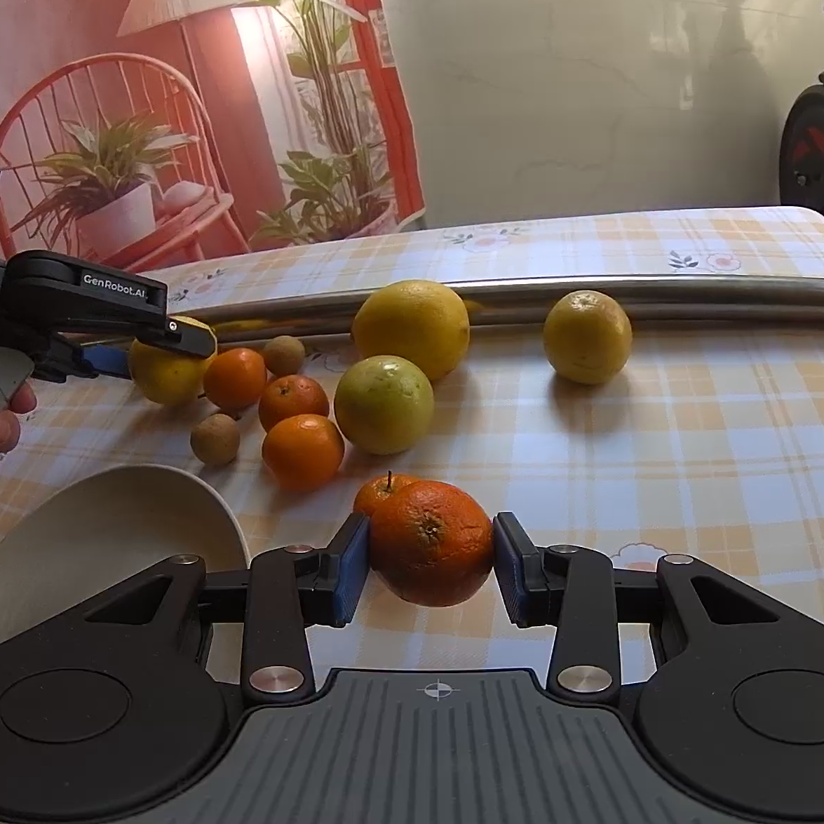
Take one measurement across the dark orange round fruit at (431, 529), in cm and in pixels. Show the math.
Actual size ≈ 3.2 cm
Endpoints: (431, 481), (431, 606)
Size in pixels = 606 - 481 = 125 px
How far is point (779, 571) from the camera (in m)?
0.17
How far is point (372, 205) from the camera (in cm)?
112.5
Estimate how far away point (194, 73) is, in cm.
70.5
